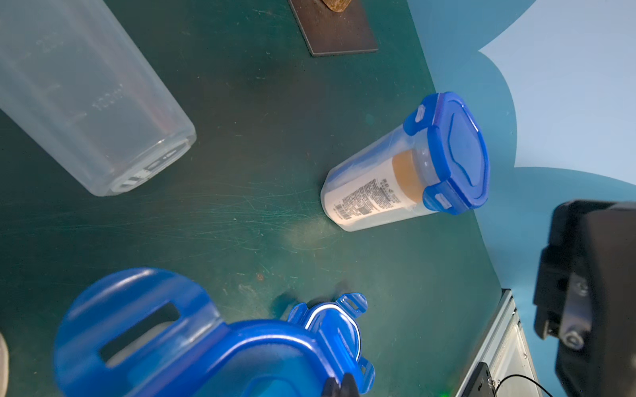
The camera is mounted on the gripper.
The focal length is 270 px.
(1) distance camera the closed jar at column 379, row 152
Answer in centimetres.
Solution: Around 22.3 cm.
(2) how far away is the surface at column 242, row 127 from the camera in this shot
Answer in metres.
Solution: Its depth is about 0.240 m.
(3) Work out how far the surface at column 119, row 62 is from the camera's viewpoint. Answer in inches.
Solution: Close to 5.5 in.
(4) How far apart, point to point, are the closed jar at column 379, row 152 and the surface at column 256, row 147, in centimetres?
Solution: Looks like 10.6 cm.
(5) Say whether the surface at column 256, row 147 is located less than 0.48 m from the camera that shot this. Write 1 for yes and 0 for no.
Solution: 1
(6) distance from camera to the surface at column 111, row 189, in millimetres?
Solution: The camera is 133 mm from the surface at column 111, row 189.
